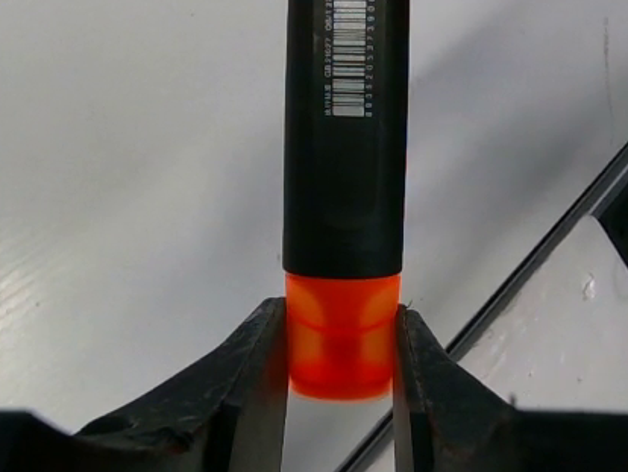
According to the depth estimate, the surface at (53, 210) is 0.284 meters from the camera.
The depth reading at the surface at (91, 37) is 0.299 meters.
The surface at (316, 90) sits 0.124 meters from the camera.
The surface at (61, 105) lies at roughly 0.290 meters from the camera.
